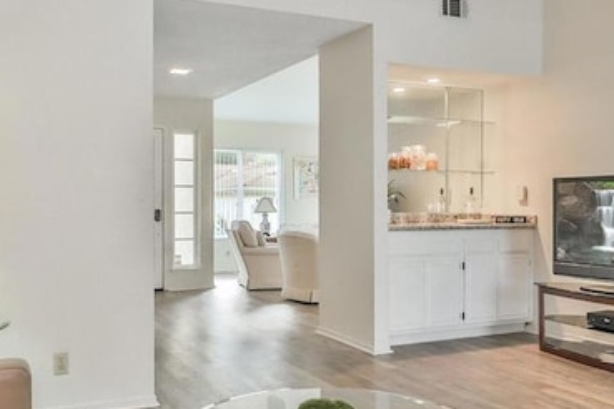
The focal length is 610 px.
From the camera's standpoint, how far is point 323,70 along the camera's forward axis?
5301 mm

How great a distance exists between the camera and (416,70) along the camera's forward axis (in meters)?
5.12

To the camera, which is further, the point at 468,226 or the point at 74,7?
the point at 468,226

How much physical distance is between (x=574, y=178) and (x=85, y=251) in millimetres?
3653

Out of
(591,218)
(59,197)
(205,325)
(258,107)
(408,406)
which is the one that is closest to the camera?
(408,406)

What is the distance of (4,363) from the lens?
1962 mm

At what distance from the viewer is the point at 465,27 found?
5083 millimetres

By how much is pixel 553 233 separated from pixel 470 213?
2.97 ft

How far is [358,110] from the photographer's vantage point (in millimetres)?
4821

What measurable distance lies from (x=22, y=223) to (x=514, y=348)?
371cm

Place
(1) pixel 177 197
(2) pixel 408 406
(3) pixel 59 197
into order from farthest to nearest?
1. (1) pixel 177 197
2. (3) pixel 59 197
3. (2) pixel 408 406

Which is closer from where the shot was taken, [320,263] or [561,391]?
[561,391]

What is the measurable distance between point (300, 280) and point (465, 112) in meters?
2.68

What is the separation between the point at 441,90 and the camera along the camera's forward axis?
5.83 m

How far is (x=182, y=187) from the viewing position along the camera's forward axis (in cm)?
824

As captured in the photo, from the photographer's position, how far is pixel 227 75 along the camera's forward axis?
6356mm

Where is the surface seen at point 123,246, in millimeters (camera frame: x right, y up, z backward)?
(-996, -231, -3262)

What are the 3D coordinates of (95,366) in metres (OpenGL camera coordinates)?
(-1.14, -0.87, -3.18)

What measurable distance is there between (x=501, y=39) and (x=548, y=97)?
0.64m

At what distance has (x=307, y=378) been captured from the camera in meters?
3.92

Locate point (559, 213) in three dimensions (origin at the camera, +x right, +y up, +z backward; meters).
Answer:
(1.96, -0.08, -4.97)

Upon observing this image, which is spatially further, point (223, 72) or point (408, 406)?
point (223, 72)

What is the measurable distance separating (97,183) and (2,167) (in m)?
0.47
